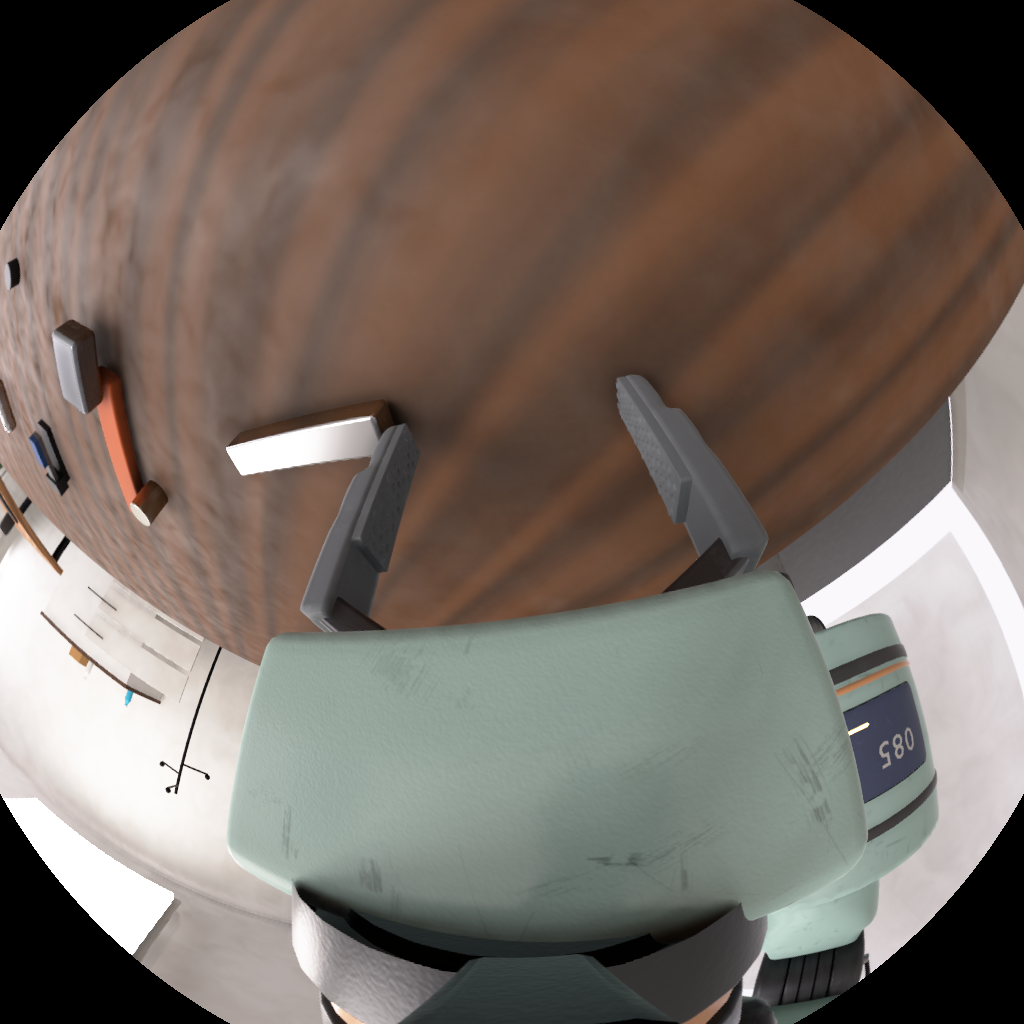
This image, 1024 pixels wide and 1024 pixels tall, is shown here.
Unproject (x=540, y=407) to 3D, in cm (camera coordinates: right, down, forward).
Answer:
(1.1, -4.2, 13.7)

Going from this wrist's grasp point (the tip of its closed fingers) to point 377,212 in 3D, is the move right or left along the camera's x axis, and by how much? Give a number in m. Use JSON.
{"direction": "left", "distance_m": 0.046}

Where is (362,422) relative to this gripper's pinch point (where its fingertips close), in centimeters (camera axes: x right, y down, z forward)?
(-5.9, 0.2, -0.3)

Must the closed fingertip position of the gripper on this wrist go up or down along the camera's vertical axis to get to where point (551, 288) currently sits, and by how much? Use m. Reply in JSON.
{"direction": "up", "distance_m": 0.039}

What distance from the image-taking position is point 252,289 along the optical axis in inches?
3.81

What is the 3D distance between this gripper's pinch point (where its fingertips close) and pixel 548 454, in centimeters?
3.1

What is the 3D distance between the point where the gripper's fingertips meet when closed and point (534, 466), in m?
0.035

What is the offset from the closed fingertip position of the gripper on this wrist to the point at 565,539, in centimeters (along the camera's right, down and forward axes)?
(2.9, 5.2, 6.3)

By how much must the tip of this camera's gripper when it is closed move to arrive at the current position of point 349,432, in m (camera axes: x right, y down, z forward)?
(-0.066, 0.004, 0.001)

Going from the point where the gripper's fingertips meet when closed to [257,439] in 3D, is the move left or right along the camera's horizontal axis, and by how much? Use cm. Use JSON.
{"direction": "left", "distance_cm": 12.1}

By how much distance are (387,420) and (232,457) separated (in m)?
0.093

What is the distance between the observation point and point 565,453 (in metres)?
0.152

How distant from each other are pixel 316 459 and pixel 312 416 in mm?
20

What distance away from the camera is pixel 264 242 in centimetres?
8.3

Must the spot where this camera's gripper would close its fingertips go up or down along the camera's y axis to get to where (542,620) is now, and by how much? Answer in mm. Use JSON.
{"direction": "down", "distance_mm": 51}

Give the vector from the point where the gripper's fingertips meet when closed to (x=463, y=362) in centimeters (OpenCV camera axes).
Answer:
(-1.9, -2.0, -0.5)

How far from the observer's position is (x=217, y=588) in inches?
11.52

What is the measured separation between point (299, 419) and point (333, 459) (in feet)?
0.090

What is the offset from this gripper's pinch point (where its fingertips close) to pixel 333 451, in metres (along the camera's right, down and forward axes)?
(-0.077, 0.011, 0.008)

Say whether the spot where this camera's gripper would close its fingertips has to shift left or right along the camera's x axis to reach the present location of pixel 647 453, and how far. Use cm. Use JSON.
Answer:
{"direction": "right", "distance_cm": 4.0}
